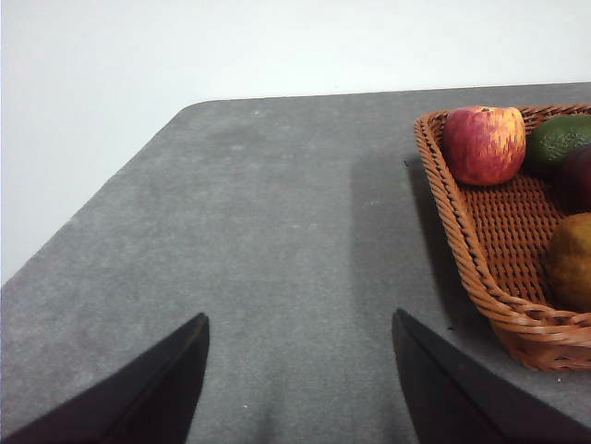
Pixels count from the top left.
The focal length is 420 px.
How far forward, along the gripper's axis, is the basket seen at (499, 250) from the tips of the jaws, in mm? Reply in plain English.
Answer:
The approach-axis offset between the TCP and the basket seen at (499, 250) is 181 mm.
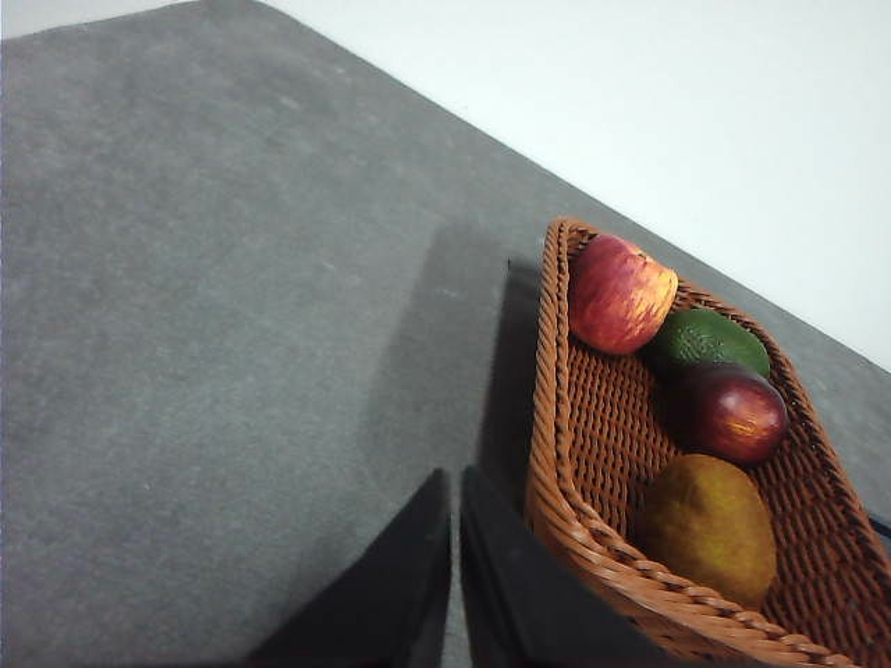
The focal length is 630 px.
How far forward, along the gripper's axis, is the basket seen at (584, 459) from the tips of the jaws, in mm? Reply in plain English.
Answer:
The approach-axis offset between the TCP and the basket seen at (584, 459) is 181 mm.
